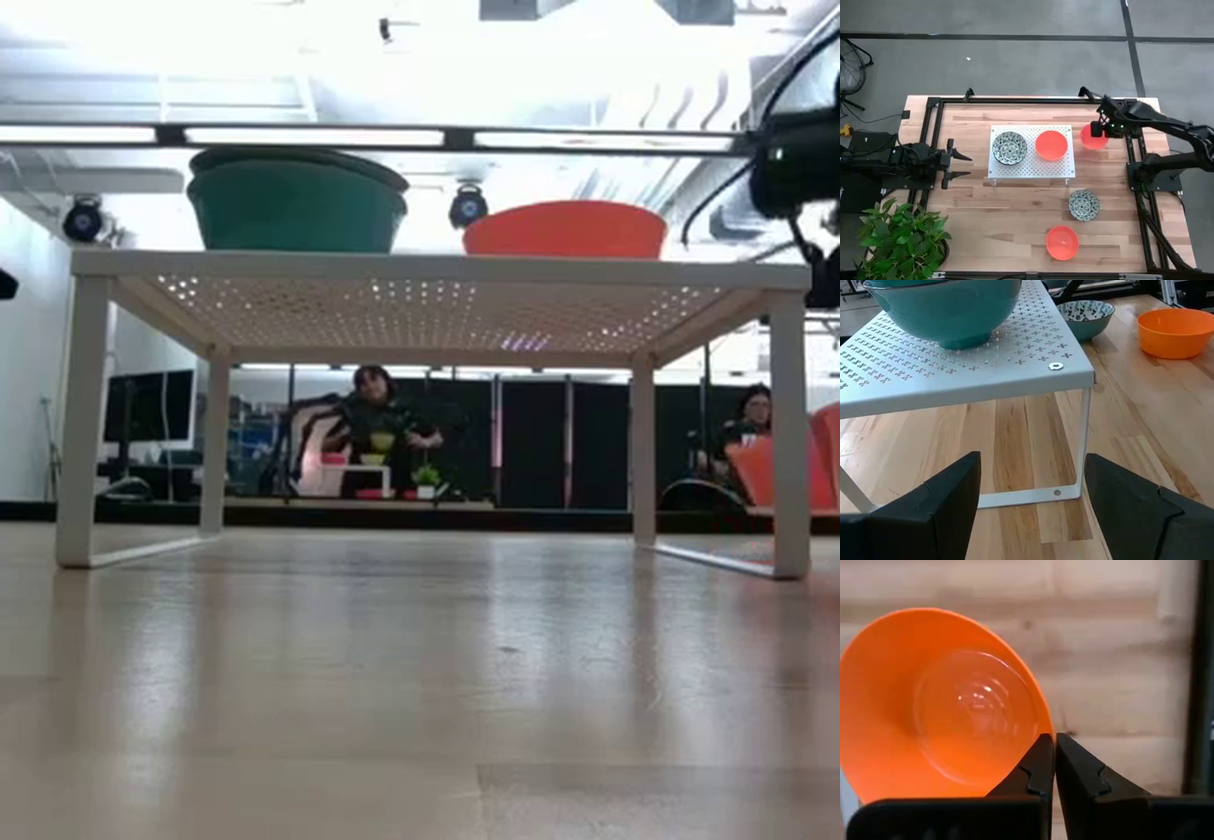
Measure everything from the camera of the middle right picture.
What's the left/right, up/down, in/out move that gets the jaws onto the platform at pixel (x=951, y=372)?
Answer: 2.1 in to the left, then 1.1 in up, then 3.0 in forward
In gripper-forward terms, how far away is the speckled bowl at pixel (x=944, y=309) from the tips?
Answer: 2.8 in
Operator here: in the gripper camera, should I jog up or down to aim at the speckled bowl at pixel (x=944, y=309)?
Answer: up
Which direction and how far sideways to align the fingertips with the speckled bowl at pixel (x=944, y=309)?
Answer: 2.1 in to the left
